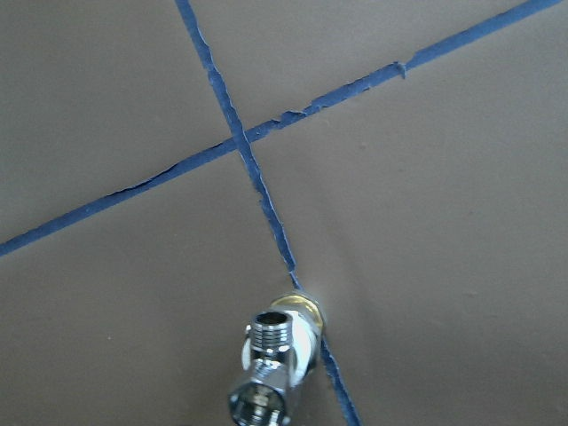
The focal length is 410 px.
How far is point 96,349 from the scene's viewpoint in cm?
32.4

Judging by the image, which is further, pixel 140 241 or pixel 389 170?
pixel 140 241

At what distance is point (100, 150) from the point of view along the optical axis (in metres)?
0.327

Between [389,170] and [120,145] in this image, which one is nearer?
[389,170]

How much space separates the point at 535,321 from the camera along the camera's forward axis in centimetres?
27.6

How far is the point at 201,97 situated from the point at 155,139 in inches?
1.93

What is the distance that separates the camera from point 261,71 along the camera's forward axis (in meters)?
0.308

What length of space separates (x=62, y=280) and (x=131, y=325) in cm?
6.9

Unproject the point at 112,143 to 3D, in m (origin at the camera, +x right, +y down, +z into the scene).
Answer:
(-0.137, -0.054, 0.326)

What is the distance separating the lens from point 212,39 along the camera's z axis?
315mm

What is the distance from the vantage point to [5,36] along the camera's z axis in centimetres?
34.3

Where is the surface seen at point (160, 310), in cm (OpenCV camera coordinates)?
(-9.6, 7.6, 31.7)

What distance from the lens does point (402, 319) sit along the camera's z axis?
28.9 centimetres

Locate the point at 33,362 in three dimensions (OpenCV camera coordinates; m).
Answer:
(-0.205, 0.123, 0.332)

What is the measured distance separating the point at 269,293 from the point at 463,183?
0.159 metres

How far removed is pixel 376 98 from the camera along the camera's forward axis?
0.968ft

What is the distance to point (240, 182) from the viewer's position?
0.309m

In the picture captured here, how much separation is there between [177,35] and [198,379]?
0.868 ft

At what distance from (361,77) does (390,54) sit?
2.5 cm
